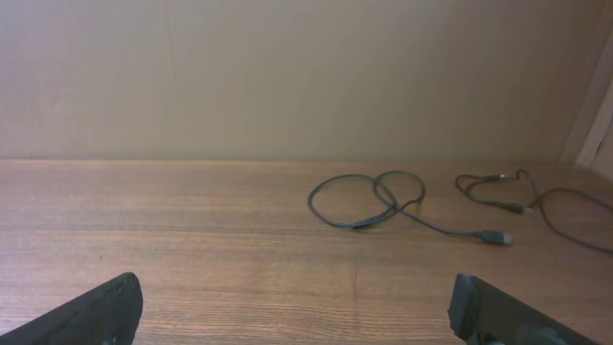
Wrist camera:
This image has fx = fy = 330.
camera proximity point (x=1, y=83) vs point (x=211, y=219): Point (x=211, y=219).
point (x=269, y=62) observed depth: 566 mm.
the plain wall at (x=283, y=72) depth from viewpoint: 573 mm.
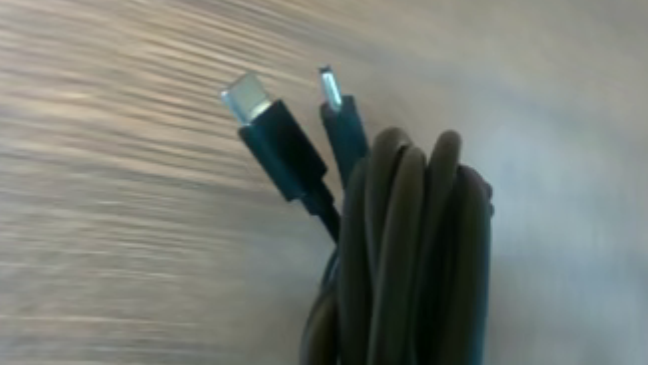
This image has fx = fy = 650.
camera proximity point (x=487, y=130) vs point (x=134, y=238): Point (x=134, y=238).
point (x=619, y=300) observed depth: 305 mm.
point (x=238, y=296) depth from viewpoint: 218 mm.
